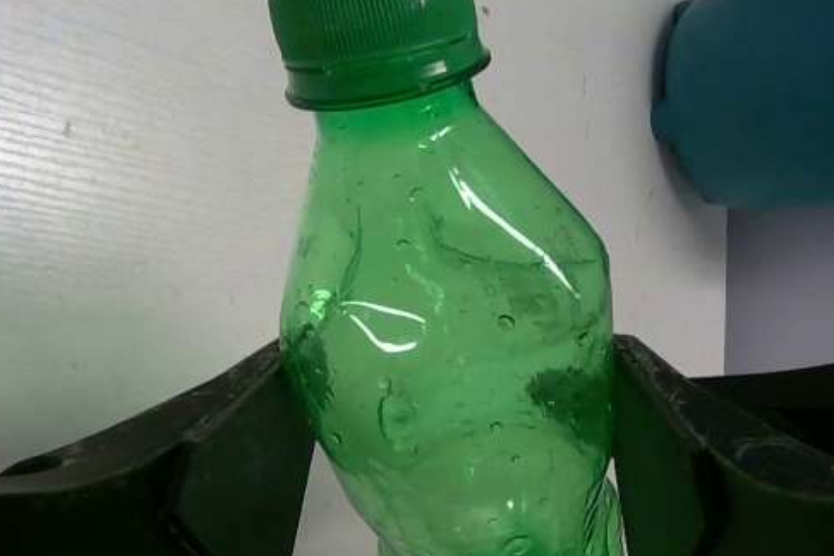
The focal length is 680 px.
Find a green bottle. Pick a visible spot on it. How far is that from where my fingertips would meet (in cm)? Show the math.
Where the fingertips would meet: pixel (463, 346), depth: about 14.9 cm
Green bottle: pixel (445, 320), depth: about 11.0 cm
Forward = object depth - fingertip depth = 11.0 - 14.9 = -3.9 cm
Right of the fingertips: about -0.2 cm
Down from the fingertips: about -0.9 cm
Total distance = sqrt(forward^2 + right^2 + down^2) = sqrt((-3.9)^2 + (-0.2)^2 + (-0.9)^2) = 4.0 cm
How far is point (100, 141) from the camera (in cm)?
24.8
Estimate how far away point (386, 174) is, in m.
0.107
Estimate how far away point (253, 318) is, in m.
0.295
